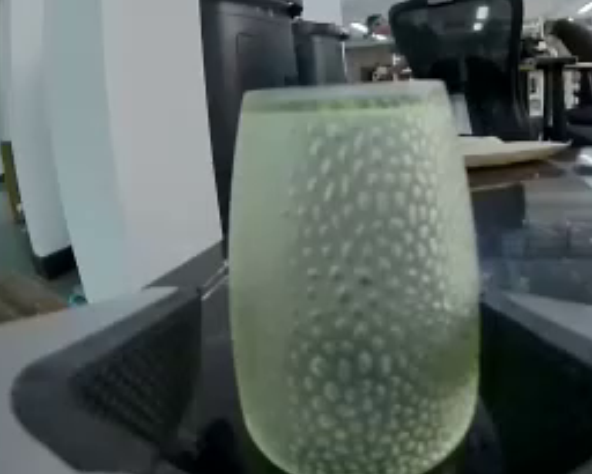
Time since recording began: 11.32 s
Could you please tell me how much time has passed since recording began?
11.32 s
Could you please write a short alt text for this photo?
A close-up of a translucent, textured cup between dark gripper fingers in an indoor workspace.
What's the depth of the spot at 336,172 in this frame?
2.8 inches
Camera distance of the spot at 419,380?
3.3 inches
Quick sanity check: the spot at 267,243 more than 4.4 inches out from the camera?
No
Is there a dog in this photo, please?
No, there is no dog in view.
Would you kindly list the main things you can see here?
Pale green cup, gripper fingers, dark bins, black chair, dark tabletop
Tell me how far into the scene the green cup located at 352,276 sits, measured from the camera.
3.0 inches
